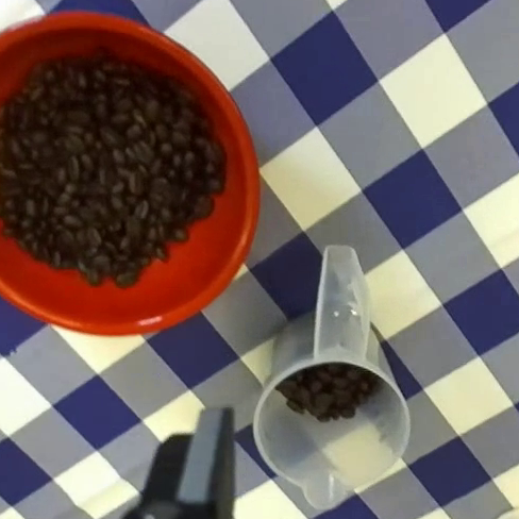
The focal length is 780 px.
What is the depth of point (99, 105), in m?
0.408
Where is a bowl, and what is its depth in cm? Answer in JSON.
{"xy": [181, 285], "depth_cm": 43.4}
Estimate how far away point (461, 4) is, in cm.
39.8
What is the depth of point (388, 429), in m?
0.460
